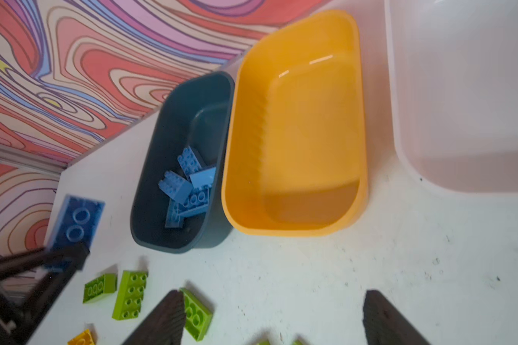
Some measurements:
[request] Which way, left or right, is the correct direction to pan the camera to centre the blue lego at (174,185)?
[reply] left
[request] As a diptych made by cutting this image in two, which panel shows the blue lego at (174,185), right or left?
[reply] left
